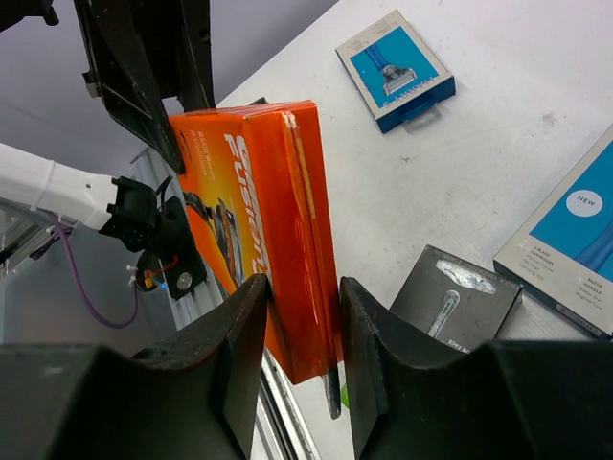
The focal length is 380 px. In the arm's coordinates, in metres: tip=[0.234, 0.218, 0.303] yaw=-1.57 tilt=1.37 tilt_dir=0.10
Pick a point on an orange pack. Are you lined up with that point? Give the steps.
Orange pack: pixel (252, 181)
Spot straight below the gripper: (297, 276)
Error right in the image ≈ 0.007 m, ignoring height (the point only appears left of the landing spot because of the viewpoint)
Error up in the image ≈ 0.016 m
Image right, in the arm's axes = (cos(yaw), sin(yaw)) = (cos(-1.57), sin(-1.57)) = (0.001, -1.000)
Image up, in the arm's axes = (-sin(yaw), cos(yaw)) = (1.000, 0.001)
Move = error right * image right + error up * image up = 0.007 * (0.001, -1.000) + 0.016 * (1.000, 0.001) = (0.016, -0.007) m
Goal = tip + move = (0.234, 0.218) + (0.016, -0.007) = (0.250, 0.211) m
Distance to move = sqrt(0.016^2 + (-0.007)^2) = 0.017 m
Lined up (within 0.02 m)? 0.017 < 0.02, so yes
